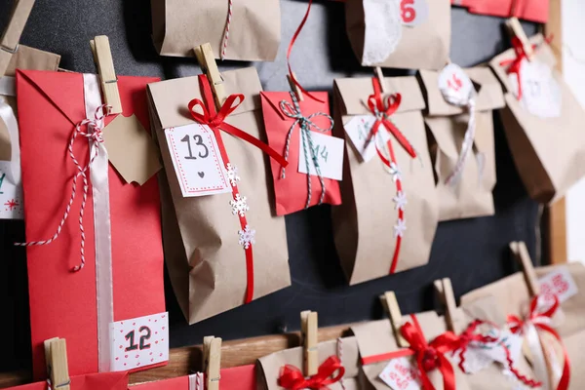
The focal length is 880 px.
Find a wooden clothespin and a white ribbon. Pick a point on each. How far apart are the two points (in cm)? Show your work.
Wooden clothespin: pixel (106, 72), depth: about 65.4 cm
White ribbon: pixel (100, 229), depth: about 65.1 cm
Gap across the image: about 11.7 cm
Depth gap = 65.4 - 65.1 = 0.3 cm
Distance = sqrt(gap across the image^2 + depth gap^2) = sqrt(11.7^2 + 0.3^2) = 11.7 cm
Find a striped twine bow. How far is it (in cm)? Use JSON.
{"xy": [95, 141], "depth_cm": 65.0}
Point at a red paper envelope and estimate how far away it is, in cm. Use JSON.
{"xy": [49, 205], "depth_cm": 63.5}
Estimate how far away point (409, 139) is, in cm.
79.7
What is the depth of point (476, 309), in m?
0.862
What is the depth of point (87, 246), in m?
0.647
